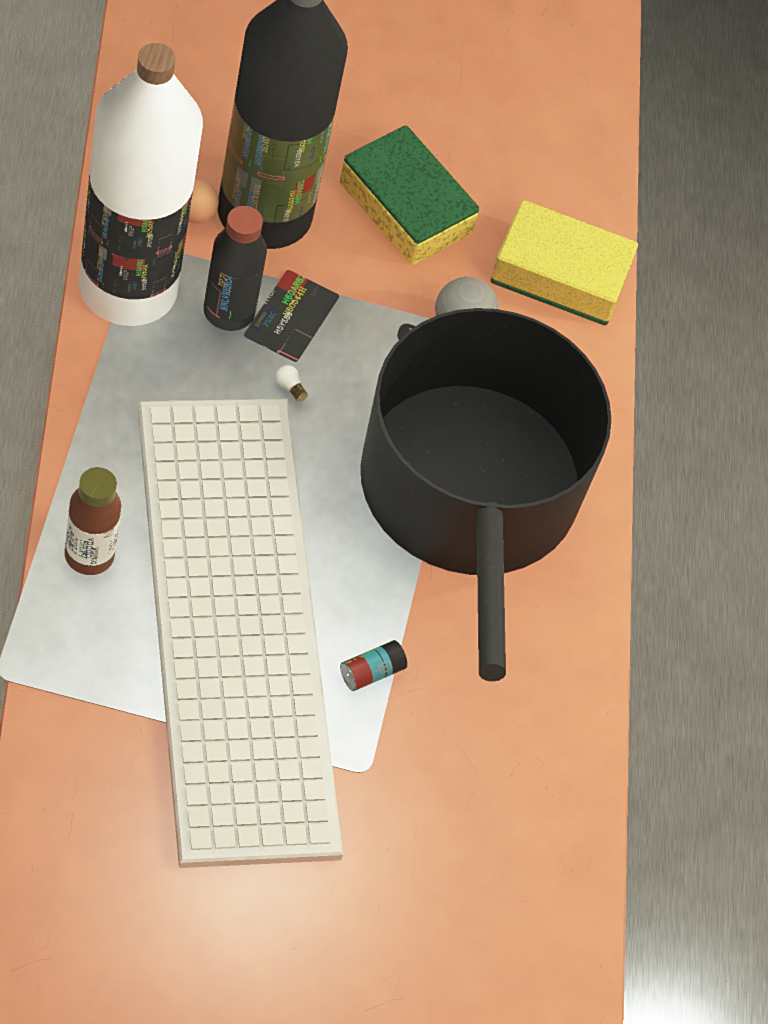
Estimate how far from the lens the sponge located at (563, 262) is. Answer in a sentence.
Along the camera's viewing axis, the sponge located at (563, 262) is 2.64 meters out.
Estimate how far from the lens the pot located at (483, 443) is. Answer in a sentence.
Along the camera's viewing axis, the pot located at (483, 443) is 2.57 meters out.
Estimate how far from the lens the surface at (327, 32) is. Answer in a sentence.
Along the camera's viewing axis, the surface at (327, 32) is 2.44 meters out.
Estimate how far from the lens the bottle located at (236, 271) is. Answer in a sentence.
Along the camera's viewing axis, the bottle located at (236, 271) is 2.52 meters out.
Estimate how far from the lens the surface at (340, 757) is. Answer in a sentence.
Along the camera's viewing axis, the surface at (340, 757) is 2.39 meters out.
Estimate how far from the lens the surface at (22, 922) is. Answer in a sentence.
Along the camera's viewing axis, the surface at (22, 922) is 2.28 meters out.
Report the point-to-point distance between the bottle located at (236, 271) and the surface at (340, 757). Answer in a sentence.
The distance from the bottle located at (236, 271) to the surface at (340, 757) is 0.44 meters.
